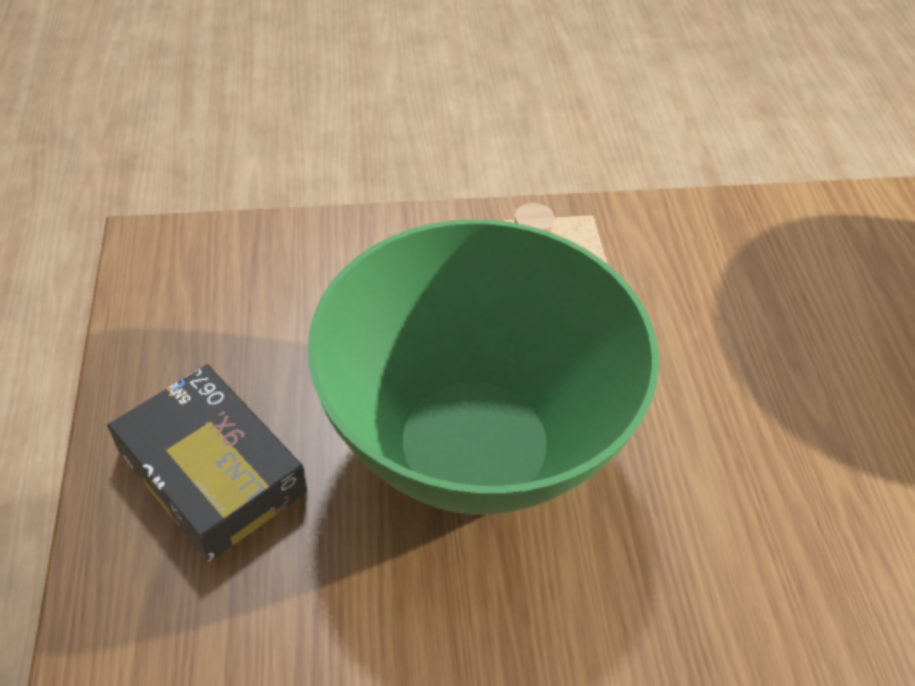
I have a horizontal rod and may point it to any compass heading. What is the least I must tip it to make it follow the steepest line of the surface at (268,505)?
90°
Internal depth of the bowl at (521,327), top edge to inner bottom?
2.7 inches
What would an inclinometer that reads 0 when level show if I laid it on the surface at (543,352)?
59°
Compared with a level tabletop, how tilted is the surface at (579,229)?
0°
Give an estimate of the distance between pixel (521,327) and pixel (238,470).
5.3 inches
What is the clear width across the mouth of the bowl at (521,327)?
5.0 inches
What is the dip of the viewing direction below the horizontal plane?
51°
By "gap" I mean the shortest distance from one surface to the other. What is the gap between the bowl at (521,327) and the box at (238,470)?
0.9 inches
